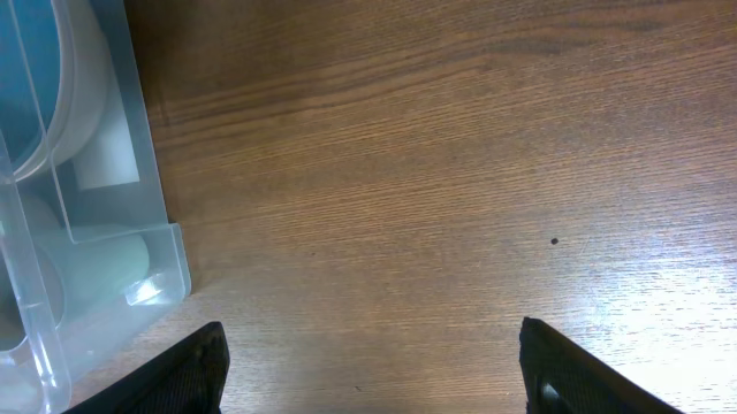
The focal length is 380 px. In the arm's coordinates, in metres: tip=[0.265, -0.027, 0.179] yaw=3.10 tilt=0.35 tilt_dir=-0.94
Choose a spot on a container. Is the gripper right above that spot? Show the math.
Container: at (96, 271)
Spot straight below the gripper: (424, 215)
Error right in the image ≈ -0.228 m
Error up in the image ≈ -0.042 m
Image right, in the arm's axes = (cos(yaw), sin(yaw)) = (cos(3.10), sin(3.10)) = (-0.999, 0.042)
Image up, in the arm's axes = (-sin(yaw), cos(yaw)) = (-0.042, -0.999)
Move = error right * image right + error up * image up = -0.228 * (-0.999, 0.042) + (-0.042) * (-0.042, -0.999) = (0.230, 0.032) m
New position = tip + move = (0.265, -0.027) + (0.230, 0.032) = (0.495, 0.005) m
Distance to move = sqrt(0.230^2 + 0.032^2) = 0.232 m
Lined up (within 0.02 m)? 0.232 >= 0.02, so no
